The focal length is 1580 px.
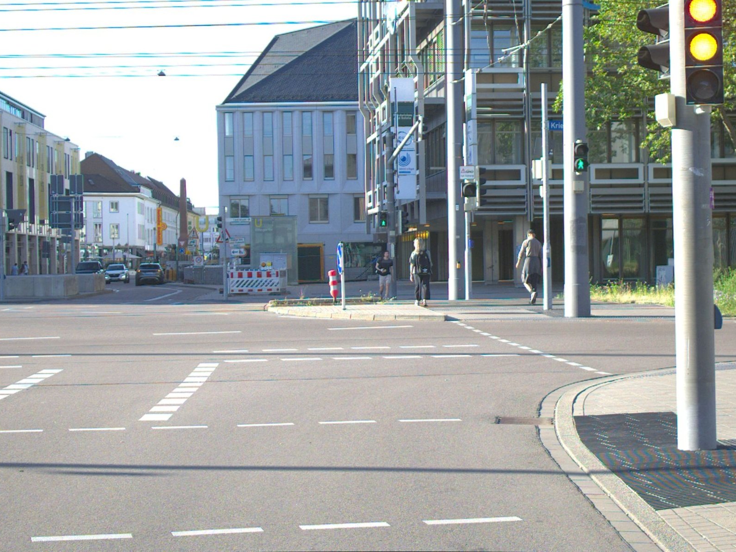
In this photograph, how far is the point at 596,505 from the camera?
363 inches

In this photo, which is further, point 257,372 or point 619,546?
point 257,372

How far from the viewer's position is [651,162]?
217 ft

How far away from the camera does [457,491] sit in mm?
9859

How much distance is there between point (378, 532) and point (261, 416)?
18.6 feet

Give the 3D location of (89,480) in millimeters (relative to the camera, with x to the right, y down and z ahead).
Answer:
(-1795, 1312, 10200)

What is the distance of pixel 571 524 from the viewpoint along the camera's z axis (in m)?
8.65

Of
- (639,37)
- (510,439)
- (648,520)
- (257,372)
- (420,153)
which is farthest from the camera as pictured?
(420,153)

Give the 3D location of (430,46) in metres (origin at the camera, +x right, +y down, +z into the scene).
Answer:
(2.67, -9.70, 66.89)

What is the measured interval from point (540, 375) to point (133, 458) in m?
7.91

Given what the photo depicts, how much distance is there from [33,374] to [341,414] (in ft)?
20.0

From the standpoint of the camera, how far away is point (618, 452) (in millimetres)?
11573

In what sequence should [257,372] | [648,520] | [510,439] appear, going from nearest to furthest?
[648,520] < [510,439] < [257,372]

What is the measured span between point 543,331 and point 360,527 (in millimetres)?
17487

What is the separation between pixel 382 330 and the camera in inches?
1050

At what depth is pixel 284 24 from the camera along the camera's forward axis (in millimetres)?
37304

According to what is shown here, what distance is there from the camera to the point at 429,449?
38.4ft

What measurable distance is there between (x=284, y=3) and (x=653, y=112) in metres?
34.7

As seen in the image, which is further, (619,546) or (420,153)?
(420,153)

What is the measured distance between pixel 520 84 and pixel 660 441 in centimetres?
5437

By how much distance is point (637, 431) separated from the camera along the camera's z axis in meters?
12.8

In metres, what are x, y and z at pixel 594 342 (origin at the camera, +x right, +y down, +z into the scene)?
(3.39, 0.99, 23.63)

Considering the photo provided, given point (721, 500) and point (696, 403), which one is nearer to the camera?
point (721, 500)
